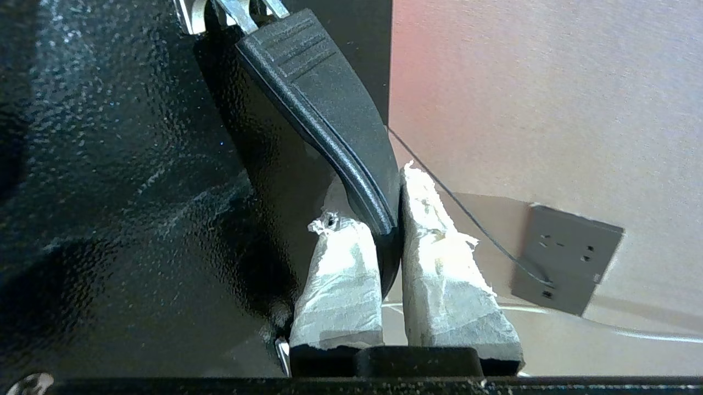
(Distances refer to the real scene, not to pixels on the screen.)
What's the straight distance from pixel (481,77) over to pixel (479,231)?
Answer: ~20.2 cm
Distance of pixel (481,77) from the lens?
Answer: ~33.7 cm
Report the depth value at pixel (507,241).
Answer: ~44.4 cm
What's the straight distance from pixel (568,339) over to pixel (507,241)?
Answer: ~18.4 cm
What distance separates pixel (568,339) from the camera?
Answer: ~48.8 cm
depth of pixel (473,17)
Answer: ~30.8 cm
